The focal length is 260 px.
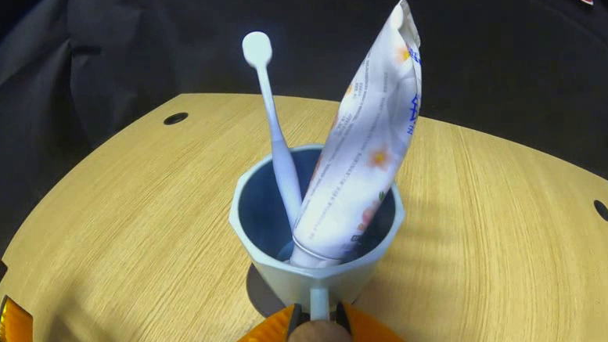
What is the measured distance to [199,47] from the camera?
1.257 ft

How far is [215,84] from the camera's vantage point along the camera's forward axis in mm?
455

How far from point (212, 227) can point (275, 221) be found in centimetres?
8.9

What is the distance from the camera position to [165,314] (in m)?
0.14

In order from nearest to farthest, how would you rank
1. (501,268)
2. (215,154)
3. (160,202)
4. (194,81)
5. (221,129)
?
(501,268), (160,202), (215,154), (221,129), (194,81)

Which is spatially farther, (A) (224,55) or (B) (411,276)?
(A) (224,55)

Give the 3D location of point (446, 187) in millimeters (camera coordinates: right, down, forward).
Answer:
(151, 16, 236)

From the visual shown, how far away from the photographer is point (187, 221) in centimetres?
21.4

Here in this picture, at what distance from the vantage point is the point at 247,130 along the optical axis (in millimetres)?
347

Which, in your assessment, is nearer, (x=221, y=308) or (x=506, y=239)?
(x=221, y=308)

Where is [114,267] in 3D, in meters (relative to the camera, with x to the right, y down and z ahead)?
(-0.181, 0.094, 0.168)

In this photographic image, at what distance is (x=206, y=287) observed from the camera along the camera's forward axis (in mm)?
158

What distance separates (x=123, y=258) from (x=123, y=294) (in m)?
0.04

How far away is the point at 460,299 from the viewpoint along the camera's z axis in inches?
5.37

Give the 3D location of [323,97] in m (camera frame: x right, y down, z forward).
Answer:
(0.032, -0.145, 0.417)

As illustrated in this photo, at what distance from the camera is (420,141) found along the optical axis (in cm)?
31.2

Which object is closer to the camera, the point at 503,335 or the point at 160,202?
the point at 503,335

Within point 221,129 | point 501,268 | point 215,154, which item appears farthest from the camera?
point 221,129

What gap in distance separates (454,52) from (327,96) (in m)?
0.23

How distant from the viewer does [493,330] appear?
108 millimetres

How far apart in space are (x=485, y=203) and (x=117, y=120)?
28.32 inches

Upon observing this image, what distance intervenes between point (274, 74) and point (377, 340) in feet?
1.42

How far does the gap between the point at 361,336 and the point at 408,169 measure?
22.1cm
